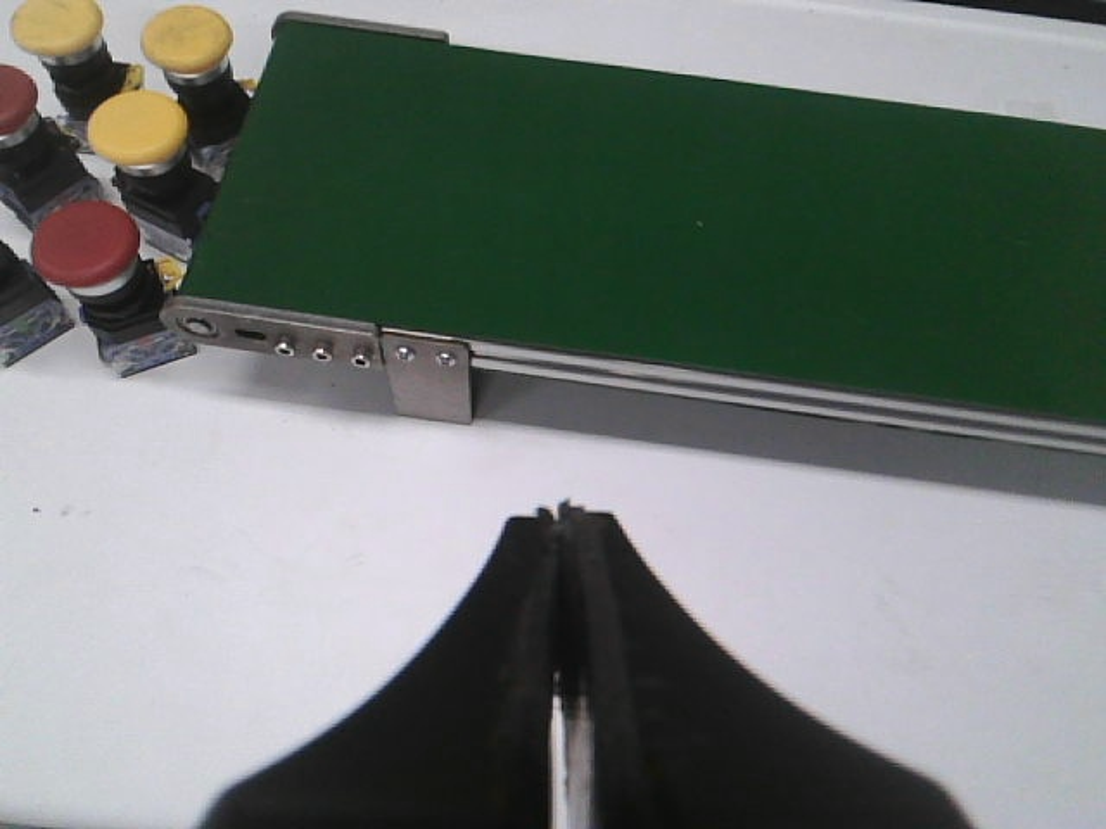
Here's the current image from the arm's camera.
Planning a pinch grasp on the yellow button located at 140,128: how wide is it?
1.5 inches
The yellow button located at 140,128 from the red button located at 87,242, distance?
2.2 inches
Tell me the distance from the camera to the red button located at 87,242.
12.4 inches
